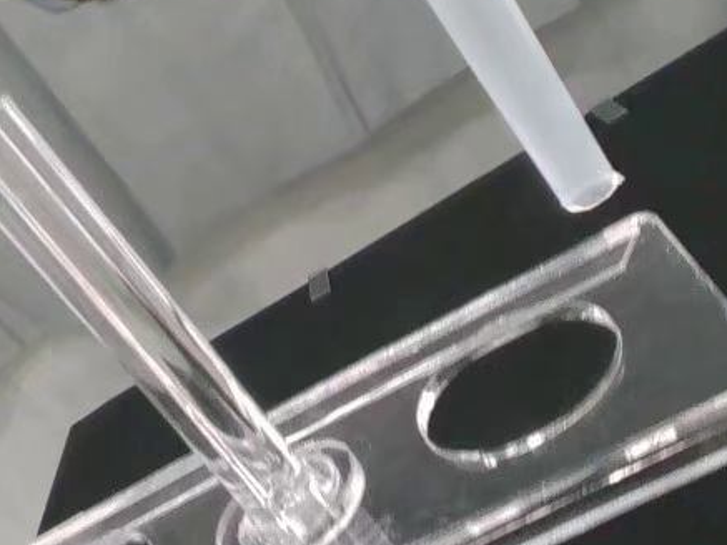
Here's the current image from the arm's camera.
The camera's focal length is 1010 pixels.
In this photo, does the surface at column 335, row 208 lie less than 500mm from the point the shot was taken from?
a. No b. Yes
a.
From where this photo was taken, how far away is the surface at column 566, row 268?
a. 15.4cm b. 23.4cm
b.
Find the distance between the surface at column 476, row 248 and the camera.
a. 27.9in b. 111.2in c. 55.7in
a.
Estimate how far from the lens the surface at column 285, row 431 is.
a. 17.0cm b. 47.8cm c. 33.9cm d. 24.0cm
d.
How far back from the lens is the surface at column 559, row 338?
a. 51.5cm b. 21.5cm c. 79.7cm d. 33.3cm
b.
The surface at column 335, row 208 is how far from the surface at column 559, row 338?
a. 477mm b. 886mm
b.
